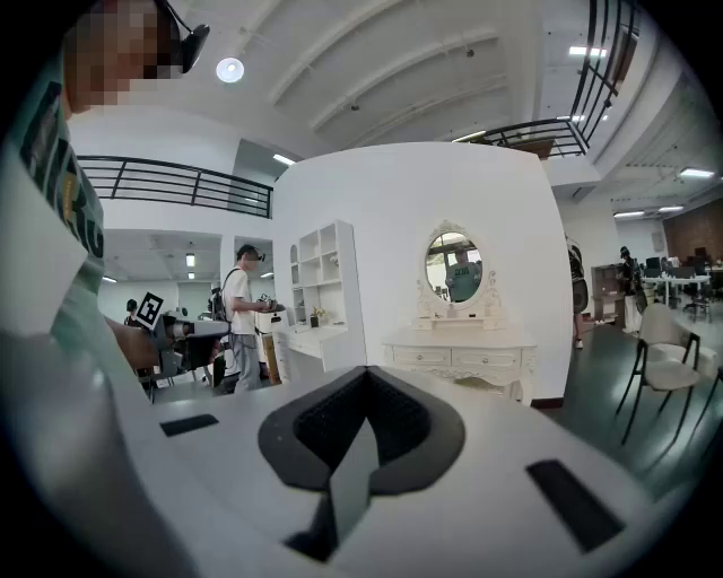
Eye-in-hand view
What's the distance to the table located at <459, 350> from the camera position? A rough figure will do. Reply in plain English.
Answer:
Roughly 0.9 m from the viewpoint.
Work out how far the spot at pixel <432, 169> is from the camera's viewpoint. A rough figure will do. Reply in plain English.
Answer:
I'd estimate 1.3 m.
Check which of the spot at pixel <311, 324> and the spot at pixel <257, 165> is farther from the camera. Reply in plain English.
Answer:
My answer is the spot at pixel <257, 165>.
